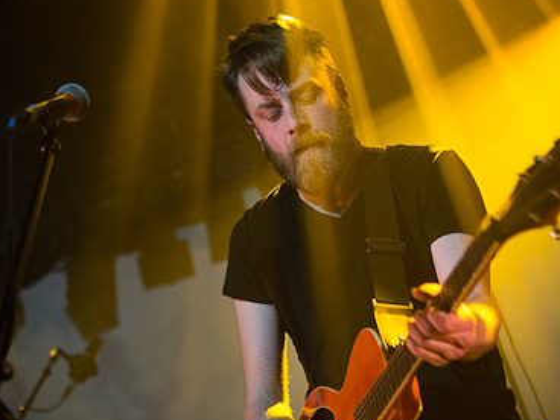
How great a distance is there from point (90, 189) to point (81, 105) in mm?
1458

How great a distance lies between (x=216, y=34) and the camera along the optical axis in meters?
2.99

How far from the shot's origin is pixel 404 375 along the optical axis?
1334 millimetres

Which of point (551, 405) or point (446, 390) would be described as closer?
point (446, 390)

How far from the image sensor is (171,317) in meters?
3.53

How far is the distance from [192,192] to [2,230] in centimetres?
119

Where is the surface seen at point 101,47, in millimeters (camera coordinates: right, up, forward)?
(-821, 744, 3048)

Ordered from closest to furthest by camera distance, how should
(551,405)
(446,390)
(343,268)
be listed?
1. (446,390)
2. (343,268)
3. (551,405)

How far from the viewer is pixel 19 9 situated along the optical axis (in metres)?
2.98

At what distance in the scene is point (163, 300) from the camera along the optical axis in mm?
3557

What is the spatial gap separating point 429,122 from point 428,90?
0.15 meters

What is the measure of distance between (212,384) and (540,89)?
2.19 meters

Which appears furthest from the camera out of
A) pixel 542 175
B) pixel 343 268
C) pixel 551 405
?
pixel 551 405

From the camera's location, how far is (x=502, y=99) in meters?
3.05

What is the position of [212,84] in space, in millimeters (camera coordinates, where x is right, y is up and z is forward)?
(-318, 591, 3094)

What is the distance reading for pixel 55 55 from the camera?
10.2 feet

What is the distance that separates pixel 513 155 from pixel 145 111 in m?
1.83

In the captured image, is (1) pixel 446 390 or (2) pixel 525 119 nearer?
(1) pixel 446 390

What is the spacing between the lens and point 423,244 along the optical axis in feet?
5.65

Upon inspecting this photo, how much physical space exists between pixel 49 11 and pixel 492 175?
7.19ft

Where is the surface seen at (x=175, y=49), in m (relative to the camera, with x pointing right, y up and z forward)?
(-0.48, 0.74, 3.05)

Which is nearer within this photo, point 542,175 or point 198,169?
point 542,175

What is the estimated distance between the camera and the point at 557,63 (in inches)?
115
